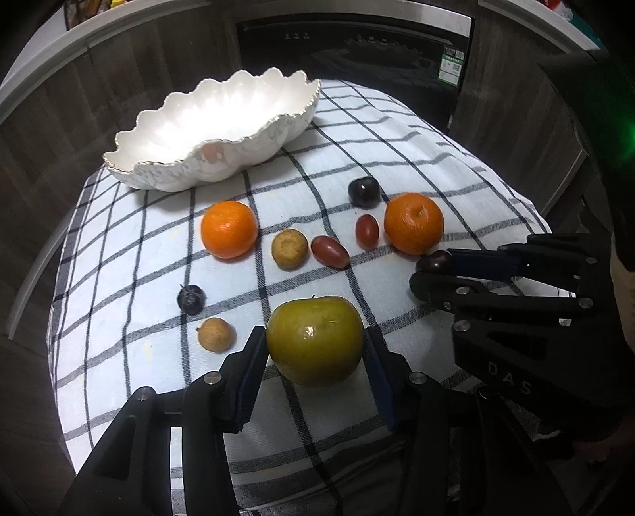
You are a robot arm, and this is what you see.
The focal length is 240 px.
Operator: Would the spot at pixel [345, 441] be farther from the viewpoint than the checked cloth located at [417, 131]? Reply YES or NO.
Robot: NO
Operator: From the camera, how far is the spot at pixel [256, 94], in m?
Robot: 0.31 metres
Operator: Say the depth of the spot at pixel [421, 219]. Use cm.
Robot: 16 centimetres
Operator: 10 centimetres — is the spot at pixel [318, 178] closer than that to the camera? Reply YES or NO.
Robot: NO
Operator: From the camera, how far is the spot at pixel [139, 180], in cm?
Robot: 18 centimetres
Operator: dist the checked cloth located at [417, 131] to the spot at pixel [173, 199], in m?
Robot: 0.30 metres
